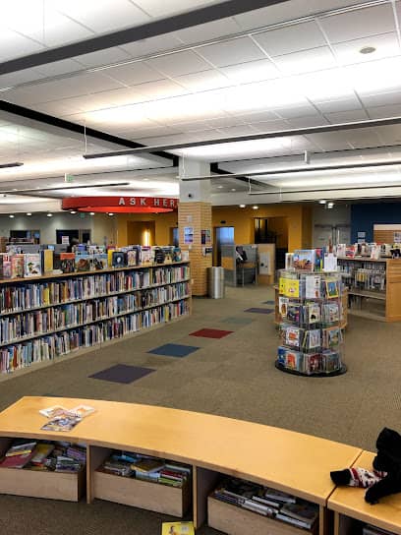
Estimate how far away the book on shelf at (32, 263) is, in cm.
638.7
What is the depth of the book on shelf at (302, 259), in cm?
624.2
